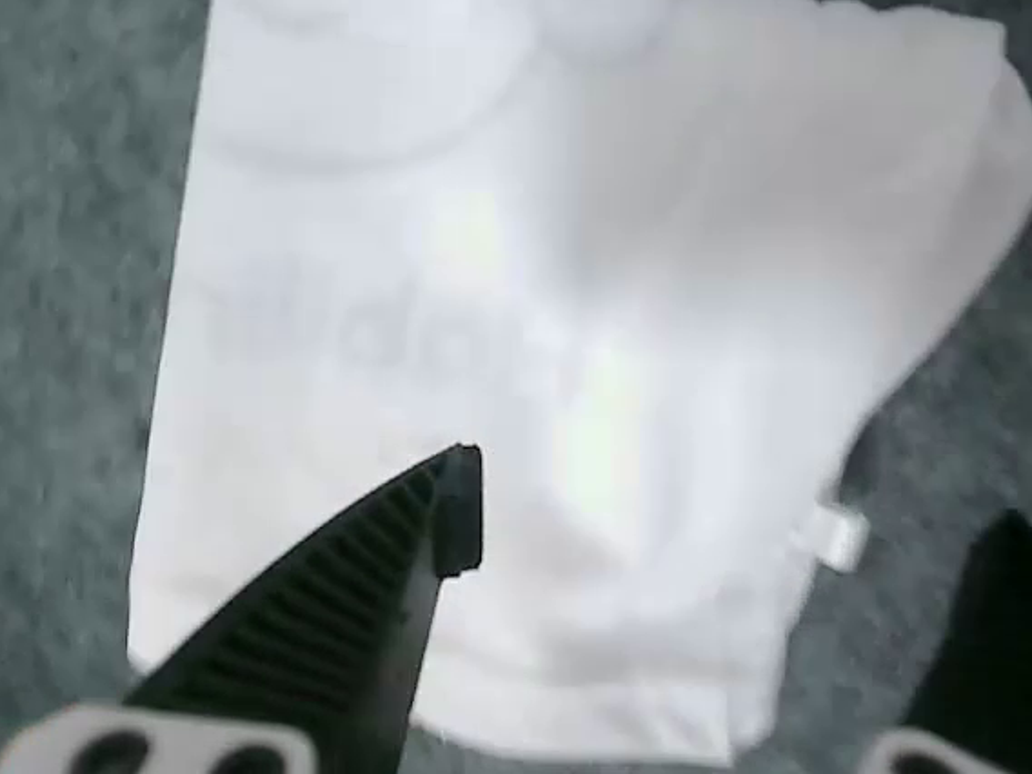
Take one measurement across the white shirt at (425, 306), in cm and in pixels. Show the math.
Actual size ≈ 16.0 cm
Edges: (176, 247), (870, 414)
Apparent size = √((870 - 176)² + (414 - 247)²) = 714 px
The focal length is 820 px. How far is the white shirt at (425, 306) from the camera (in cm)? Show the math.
Distance from the camera = focal length · actual size / apparent size = 820 · 16.0 / 714 = 18.4 cm
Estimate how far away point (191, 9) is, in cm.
17.2
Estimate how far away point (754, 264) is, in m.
0.17
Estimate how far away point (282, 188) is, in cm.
18.0
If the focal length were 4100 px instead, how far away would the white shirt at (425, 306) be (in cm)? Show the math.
Distance from the camera = focal length · actual size / apparent size = 4100 · 16.0 / 714 = 91.9 cm
